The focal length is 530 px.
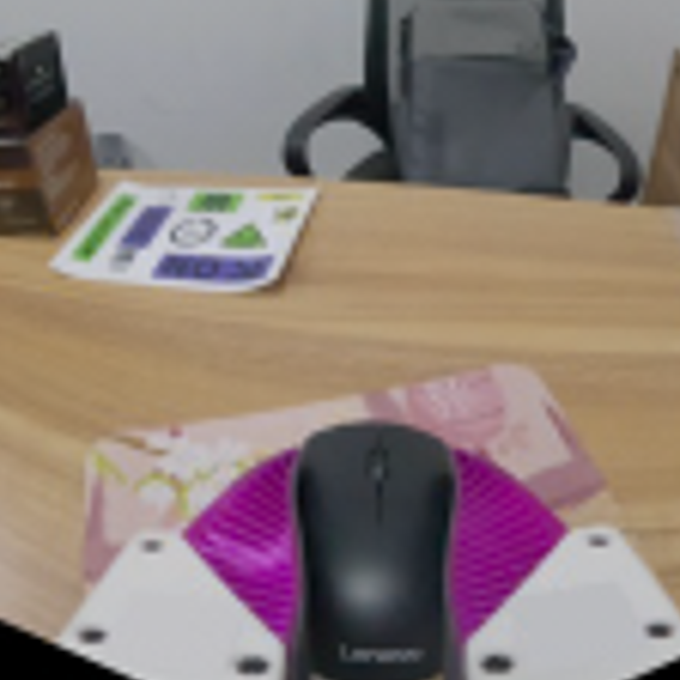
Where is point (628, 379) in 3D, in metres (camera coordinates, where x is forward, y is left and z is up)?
(0.294, -0.176, -0.030)

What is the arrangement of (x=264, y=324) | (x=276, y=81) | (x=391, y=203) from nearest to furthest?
(x=264, y=324), (x=391, y=203), (x=276, y=81)

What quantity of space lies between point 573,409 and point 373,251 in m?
0.189

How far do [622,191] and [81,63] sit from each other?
172.4 centimetres

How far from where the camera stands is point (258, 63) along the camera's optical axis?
147.0cm

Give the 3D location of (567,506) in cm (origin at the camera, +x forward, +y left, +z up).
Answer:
(23.8, -11.0, -8.7)

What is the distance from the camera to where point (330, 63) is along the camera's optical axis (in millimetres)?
1440

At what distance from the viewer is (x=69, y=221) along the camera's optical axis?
1.414ft

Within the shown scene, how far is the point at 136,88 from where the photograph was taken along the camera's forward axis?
156.6cm

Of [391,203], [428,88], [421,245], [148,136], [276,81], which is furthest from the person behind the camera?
[148,136]

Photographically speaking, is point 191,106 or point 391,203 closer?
point 391,203

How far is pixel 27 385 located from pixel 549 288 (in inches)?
14.33

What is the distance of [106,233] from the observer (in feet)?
1.388

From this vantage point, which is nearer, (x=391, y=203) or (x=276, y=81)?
(x=391, y=203)

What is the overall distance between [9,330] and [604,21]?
1598 millimetres

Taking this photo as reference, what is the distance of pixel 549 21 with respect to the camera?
886 millimetres

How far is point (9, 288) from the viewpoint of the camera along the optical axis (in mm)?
373

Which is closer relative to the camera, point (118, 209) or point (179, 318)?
point (179, 318)

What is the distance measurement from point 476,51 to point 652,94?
2.829 feet

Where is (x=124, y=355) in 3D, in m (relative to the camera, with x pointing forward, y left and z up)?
(0.326, 0.139, -0.014)

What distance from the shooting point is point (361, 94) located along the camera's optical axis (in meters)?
1.027

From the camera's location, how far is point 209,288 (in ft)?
1.214

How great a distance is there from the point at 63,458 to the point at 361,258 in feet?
0.817
